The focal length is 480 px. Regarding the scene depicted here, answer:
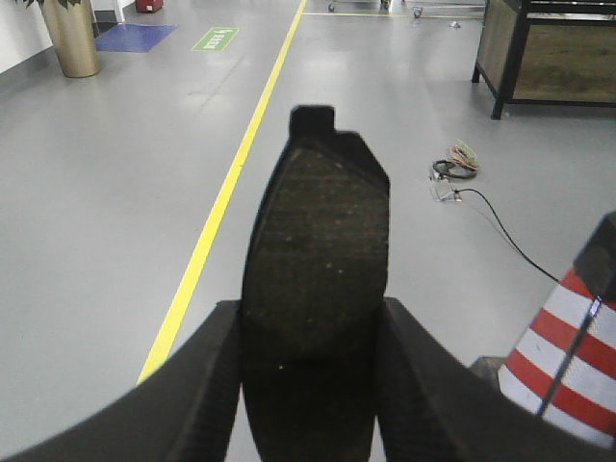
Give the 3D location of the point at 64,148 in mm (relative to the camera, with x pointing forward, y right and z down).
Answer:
(2408, -1222, -338)

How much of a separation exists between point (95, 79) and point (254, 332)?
140.44 inches

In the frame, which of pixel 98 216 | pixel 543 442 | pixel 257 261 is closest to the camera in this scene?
pixel 543 442

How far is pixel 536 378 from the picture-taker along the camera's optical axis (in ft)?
3.37

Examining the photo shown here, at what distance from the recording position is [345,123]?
2.70 meters

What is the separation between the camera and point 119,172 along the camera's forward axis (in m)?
2.21

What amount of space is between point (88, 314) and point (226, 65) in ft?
8.05

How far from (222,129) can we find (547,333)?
200.5 cm

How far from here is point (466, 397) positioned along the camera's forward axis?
0.251 ft

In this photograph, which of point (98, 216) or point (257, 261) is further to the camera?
point (98, 216)

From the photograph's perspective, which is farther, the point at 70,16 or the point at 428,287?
the point at 70,16

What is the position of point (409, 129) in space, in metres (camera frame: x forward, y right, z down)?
(2.626, 0.562, -0.477)

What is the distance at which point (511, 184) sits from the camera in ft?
7.06

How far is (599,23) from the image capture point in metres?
2.40

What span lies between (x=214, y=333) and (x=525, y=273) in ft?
5.75

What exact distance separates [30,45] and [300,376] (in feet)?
12.79

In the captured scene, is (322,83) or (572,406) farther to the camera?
(322,83)

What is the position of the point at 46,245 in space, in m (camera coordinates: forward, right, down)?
(1.766, -0.963, 0.112)

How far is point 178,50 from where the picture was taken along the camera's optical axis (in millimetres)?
3804

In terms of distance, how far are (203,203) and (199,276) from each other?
461 millimetres

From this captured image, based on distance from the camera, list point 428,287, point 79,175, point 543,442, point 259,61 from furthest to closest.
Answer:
point 259,61, point 79,175, point 428,287, point 543,442

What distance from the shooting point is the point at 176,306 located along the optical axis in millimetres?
1516

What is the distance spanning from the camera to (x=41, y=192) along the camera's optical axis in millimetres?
2070
